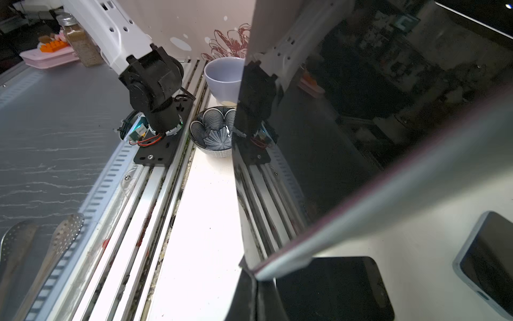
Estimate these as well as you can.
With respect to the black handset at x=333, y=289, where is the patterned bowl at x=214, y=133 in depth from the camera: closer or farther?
farther

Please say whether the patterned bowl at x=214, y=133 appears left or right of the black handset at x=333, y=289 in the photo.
left

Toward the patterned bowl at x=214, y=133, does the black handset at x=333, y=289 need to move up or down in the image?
up

